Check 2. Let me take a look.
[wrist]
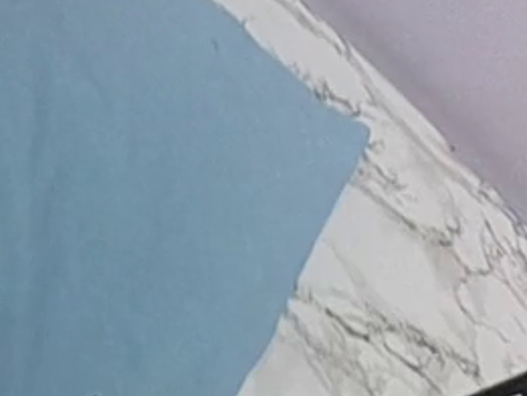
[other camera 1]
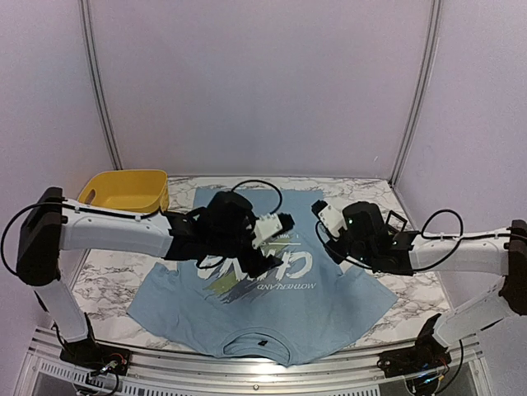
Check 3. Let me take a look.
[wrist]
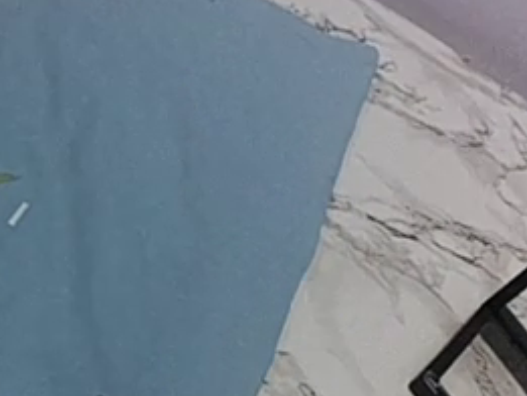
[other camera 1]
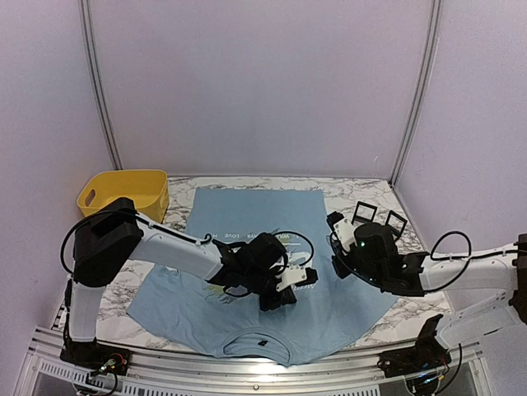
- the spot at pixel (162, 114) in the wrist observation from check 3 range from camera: 12.6 inches.
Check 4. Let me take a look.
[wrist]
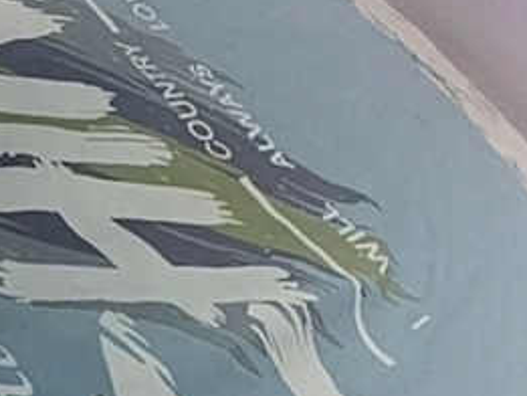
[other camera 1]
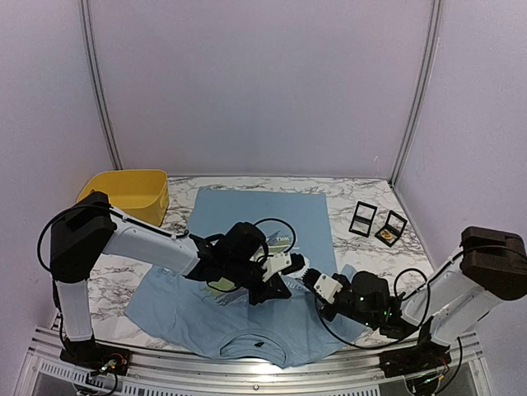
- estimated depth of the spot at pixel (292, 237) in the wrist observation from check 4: 10.5 inches.
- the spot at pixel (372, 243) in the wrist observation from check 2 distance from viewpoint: 15.3 inches.
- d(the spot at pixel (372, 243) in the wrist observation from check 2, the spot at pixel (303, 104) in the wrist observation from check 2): 3.6 inches.
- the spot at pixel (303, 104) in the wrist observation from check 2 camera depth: 16.3 inches.
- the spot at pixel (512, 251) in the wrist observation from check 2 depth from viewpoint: 19.6 inches.
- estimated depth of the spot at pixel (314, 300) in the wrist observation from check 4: 9.8 inches.
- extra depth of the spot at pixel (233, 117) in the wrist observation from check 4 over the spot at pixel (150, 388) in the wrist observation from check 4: 5.0 inches.
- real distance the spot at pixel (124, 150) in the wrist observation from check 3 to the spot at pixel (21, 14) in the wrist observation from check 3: 3.8 inches.
